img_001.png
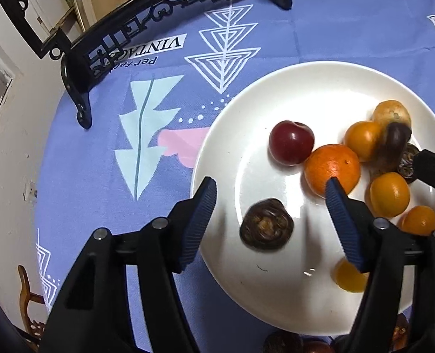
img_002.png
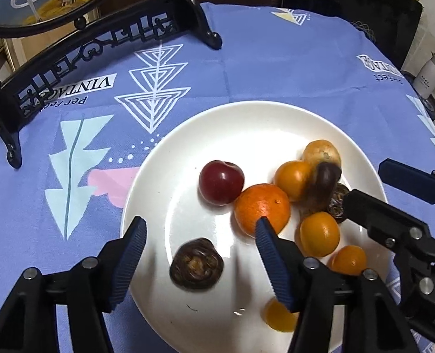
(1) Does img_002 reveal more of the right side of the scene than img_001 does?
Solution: yes
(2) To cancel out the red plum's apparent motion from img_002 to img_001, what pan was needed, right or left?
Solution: right
